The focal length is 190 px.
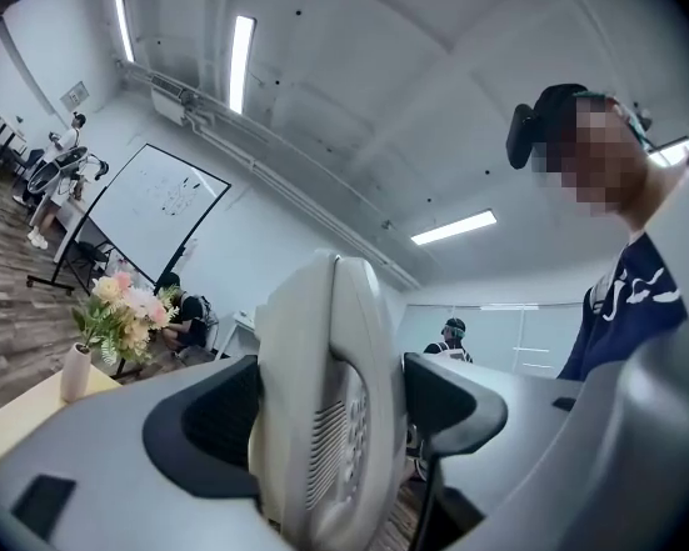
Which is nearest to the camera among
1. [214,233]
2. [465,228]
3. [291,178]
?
[465,228]

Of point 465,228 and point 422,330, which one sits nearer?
point 465,228

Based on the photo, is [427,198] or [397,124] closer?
[397,124]

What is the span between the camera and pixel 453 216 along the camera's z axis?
3.12 m

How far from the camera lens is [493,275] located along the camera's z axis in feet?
9.21

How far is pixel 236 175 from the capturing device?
2.79m

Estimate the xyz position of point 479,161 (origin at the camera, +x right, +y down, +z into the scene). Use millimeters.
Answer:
(1856, -1520, 2028)

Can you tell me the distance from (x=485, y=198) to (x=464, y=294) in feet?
5.42

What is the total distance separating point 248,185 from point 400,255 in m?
3.33

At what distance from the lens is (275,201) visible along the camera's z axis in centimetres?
310.0

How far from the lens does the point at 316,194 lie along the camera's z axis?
11.094 feet

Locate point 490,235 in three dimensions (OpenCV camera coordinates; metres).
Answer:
(2.682, -0.704, 2.955)

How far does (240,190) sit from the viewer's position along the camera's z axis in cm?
280.6

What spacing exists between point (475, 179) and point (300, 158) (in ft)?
9.49

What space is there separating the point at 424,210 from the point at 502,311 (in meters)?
2.18

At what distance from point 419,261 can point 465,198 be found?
6.402ft

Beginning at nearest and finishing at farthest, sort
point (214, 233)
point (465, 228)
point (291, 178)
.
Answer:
point (465, 228) → point (214, 233) → point (291, 178)

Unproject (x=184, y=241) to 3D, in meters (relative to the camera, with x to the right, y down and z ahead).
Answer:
(-1.060, -0.216, 1.006)

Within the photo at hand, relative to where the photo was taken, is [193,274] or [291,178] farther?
[291,178]

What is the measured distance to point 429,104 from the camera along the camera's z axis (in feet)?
5.53

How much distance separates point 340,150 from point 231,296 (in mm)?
2983

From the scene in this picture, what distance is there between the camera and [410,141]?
2.25 m

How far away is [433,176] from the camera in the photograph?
2610mm
